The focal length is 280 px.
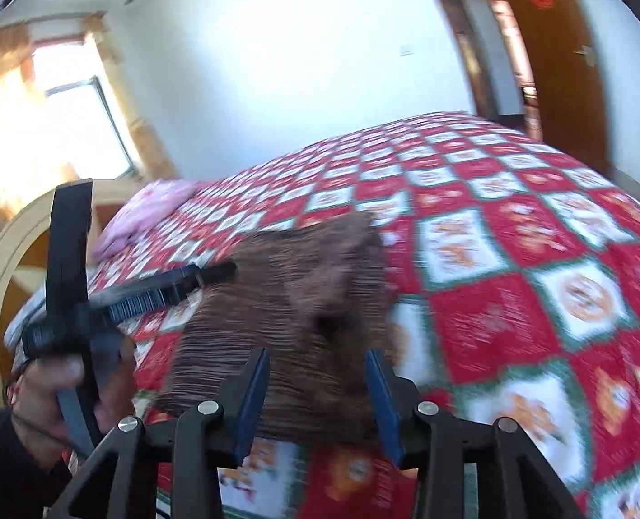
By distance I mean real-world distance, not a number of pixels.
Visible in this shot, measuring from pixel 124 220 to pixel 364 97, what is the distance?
1796 mm

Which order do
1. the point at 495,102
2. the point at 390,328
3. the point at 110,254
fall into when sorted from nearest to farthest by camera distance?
the point at 390,328, the point at 110,254, the point at 495,102

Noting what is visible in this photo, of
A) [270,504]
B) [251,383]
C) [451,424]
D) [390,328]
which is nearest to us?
[451,424]

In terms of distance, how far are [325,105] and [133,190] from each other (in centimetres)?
150.0

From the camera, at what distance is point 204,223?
73.5 cm

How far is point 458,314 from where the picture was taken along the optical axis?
0.19 metres

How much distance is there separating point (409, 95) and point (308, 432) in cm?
223.3

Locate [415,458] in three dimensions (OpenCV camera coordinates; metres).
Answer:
(0.027, 0.054, 0.058)

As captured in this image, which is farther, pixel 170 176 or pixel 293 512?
pixel 170 176

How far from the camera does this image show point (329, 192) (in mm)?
522

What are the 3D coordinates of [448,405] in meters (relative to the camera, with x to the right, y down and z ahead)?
(0.078, 0.086, 0.137)

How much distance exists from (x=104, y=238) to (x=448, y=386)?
61.30 inches

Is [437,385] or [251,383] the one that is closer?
[251,383]

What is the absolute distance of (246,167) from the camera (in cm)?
219.9

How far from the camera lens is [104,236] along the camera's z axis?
112.0cm

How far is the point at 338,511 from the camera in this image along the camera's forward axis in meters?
0.10

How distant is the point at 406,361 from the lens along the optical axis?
0.578ft

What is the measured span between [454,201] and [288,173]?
0.60 metres

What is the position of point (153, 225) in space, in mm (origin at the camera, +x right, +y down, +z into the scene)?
(-758, -169, 1105)

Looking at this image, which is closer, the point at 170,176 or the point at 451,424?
the point at 451,424

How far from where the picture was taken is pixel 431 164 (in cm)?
48.5

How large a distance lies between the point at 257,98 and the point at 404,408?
2.31 metres

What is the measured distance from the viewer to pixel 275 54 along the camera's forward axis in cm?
169.1
